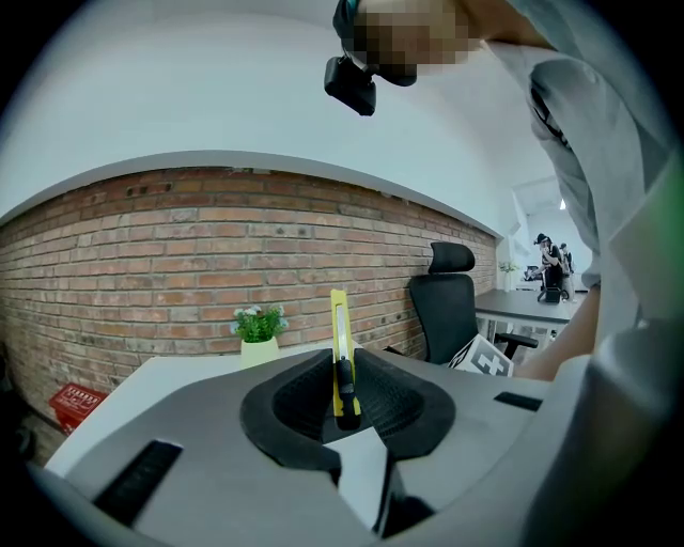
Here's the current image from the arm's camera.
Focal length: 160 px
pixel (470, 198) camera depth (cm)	114.4
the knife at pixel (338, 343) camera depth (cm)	11.5
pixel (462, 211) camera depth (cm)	102.5
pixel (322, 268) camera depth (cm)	66.7
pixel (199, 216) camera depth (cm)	45.5
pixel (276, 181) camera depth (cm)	58.3
